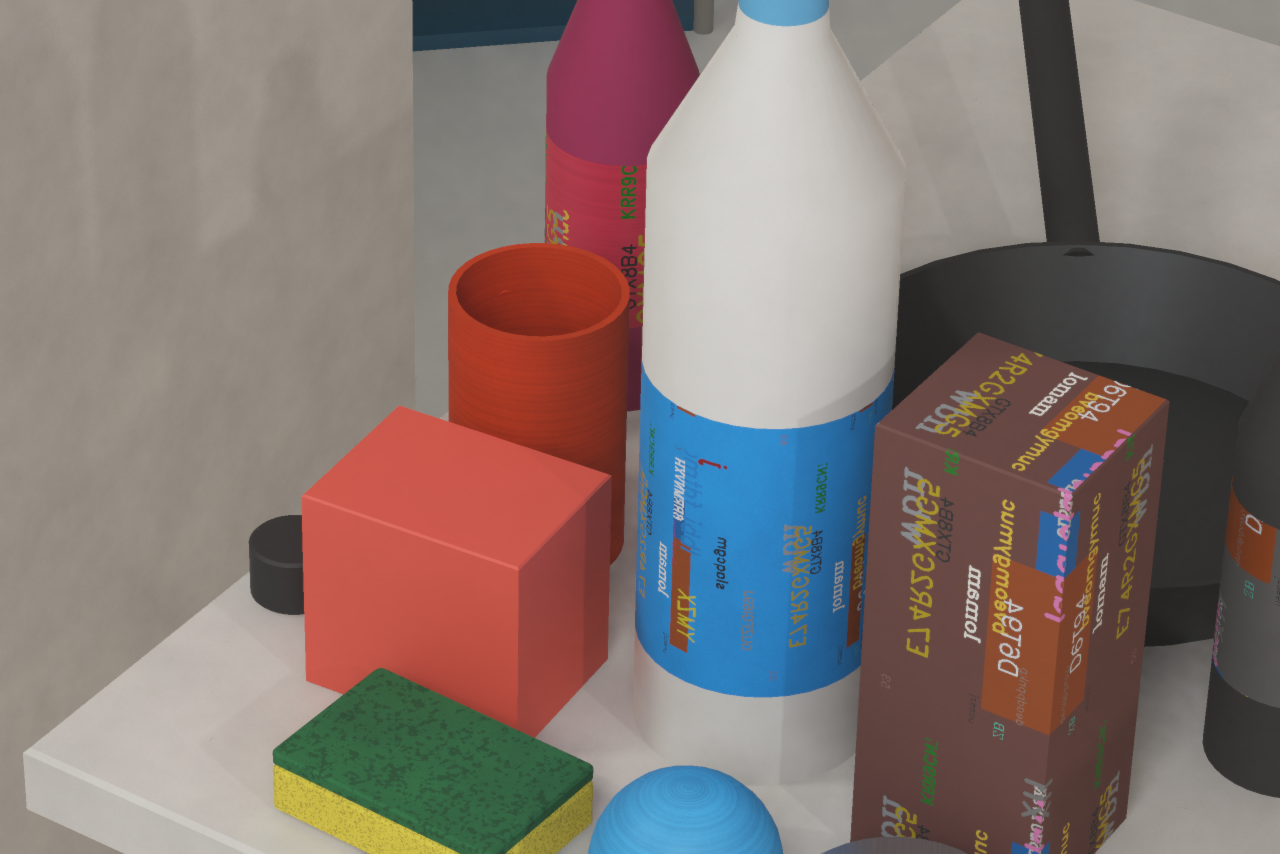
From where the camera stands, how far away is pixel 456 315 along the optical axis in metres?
1.696

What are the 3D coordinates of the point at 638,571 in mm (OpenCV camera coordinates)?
(-1, 52, 1639)

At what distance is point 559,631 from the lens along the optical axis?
5.440 feet

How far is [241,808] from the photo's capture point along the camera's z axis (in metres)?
1.631

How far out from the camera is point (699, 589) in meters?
1.606

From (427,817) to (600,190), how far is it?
1.012 ft

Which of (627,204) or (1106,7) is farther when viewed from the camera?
(1106,7)

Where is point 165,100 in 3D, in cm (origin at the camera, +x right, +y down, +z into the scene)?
(-23.2, -15.9, 224.1)

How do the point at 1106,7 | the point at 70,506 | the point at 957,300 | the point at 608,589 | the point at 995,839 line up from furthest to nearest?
the point at 70,506
the point at 1106,7
the point at 957,300
the point at 608,589
the point at 995,839

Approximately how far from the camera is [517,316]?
174.9cm

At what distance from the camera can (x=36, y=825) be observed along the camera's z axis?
7.733ft

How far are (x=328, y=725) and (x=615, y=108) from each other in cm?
28.5

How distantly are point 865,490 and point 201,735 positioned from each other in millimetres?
263

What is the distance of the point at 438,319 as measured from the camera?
341.7 cm

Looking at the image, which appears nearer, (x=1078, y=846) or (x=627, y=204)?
(x=1078, y=846)

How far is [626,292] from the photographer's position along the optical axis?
170.8 cm

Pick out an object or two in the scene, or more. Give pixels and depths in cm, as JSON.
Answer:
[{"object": "sponge", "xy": [428, 776], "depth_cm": 160.5}]

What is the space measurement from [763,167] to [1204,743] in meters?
0.302
